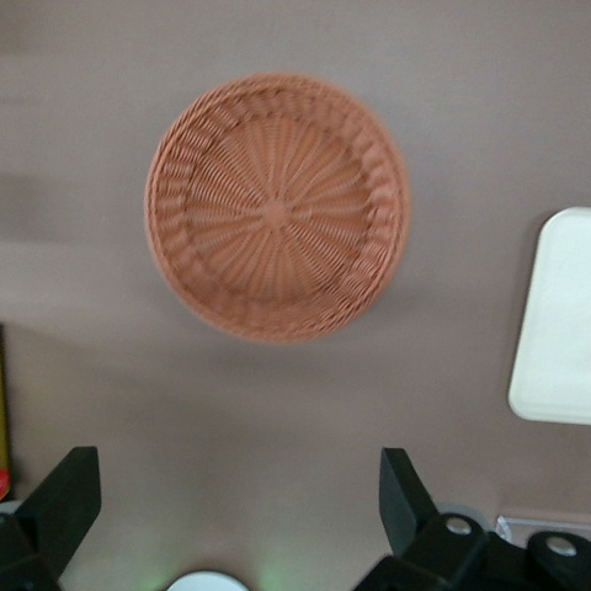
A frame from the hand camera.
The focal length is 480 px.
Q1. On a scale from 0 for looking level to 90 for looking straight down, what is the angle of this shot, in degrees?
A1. 77

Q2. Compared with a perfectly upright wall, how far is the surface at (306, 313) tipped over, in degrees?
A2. 40

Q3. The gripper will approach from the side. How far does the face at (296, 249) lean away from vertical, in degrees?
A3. 89

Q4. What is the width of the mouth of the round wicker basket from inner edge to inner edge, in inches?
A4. 10.8

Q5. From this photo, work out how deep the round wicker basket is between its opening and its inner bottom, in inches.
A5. 1.8

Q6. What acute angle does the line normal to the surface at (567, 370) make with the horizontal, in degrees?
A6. 89

